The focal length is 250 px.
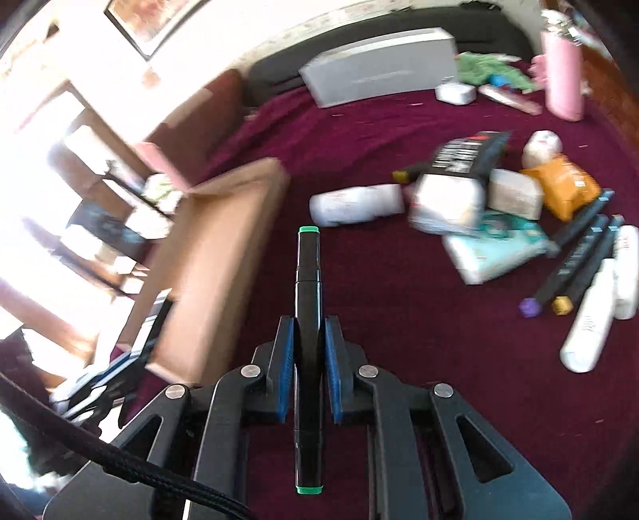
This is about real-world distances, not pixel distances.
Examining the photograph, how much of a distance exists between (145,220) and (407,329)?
2.456 meters

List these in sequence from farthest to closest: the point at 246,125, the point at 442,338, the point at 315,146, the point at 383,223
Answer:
the point at 246,125, the point at 315,146, the point at 383,223, the point at 442,338

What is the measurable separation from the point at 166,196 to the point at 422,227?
2.065m

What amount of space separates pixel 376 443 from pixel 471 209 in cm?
15.7

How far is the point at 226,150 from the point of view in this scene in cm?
51.7

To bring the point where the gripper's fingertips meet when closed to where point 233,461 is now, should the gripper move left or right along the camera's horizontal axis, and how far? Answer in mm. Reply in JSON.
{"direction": "left", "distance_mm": 18}

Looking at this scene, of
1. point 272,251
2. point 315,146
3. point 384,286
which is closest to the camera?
point 384,286

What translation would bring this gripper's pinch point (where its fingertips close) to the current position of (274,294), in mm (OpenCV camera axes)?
(-31, -6, 102)

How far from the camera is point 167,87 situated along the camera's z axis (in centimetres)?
158.5

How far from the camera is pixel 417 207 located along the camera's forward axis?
176 millimetres

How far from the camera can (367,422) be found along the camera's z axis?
64 millimetres

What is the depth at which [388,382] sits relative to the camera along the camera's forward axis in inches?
2.80

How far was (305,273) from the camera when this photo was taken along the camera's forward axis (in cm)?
12.9

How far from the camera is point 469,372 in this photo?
0.396 ft

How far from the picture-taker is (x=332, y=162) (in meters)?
0.305

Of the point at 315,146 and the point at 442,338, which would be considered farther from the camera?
the point at 315,146

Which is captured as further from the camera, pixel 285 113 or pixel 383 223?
pixel 285 113

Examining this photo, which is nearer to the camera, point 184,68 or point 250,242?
point 250,242

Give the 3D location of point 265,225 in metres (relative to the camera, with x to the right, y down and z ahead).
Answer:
(-0.049, -0.044, 0.291)

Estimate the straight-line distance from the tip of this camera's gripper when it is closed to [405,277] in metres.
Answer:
0.094

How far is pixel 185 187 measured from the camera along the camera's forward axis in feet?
4.229

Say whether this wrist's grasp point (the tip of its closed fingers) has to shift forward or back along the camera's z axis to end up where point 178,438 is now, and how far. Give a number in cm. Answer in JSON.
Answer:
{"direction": "back", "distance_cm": 8.0}

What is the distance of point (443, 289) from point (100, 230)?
3.258 ft

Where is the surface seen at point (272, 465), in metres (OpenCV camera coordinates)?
(-0.027, 0.156, 0.141)

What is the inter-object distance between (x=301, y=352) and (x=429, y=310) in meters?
0.102

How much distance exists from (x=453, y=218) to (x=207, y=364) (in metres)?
0.236

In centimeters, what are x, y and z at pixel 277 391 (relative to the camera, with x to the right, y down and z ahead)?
(-0.9, 4.2, 7.3)
